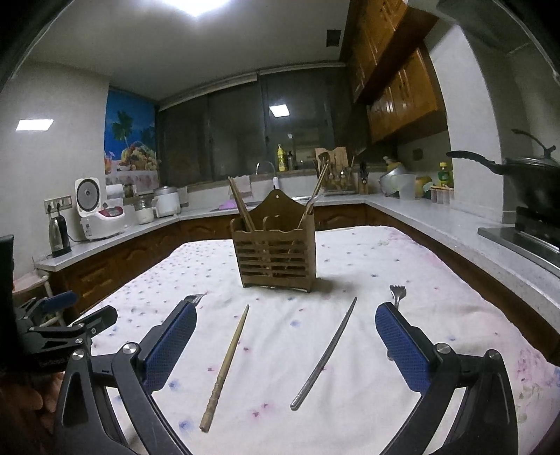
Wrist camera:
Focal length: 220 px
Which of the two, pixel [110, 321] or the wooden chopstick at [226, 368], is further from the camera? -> The wooden chopstick at [226, 368] is deeper.
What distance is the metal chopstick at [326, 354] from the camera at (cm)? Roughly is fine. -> Roughly 23 cm from the viewpoint.
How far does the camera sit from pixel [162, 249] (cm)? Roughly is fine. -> Close to 138 cm.
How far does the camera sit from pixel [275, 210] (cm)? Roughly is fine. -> The depth is 43 cm.
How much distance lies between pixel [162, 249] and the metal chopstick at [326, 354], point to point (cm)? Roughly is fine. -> Around 149 cm, point to point.
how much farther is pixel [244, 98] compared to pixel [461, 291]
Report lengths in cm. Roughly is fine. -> 168 cm farther.
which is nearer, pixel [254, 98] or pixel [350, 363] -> Going with pixel [350, 363].
